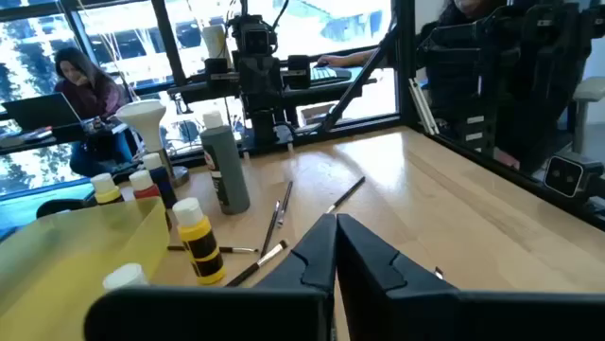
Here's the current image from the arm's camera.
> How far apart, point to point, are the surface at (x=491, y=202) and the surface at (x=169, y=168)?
59.6 cm.
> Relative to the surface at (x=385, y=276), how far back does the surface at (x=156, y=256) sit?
32.2 cm.
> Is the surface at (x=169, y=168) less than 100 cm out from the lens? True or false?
True.
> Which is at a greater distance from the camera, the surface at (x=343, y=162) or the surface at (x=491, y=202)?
The surface at (x=343, y=162).
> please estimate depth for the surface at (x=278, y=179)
59.3 cm.
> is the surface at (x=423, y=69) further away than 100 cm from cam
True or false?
False.
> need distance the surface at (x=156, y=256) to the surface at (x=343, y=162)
37.9 cm.
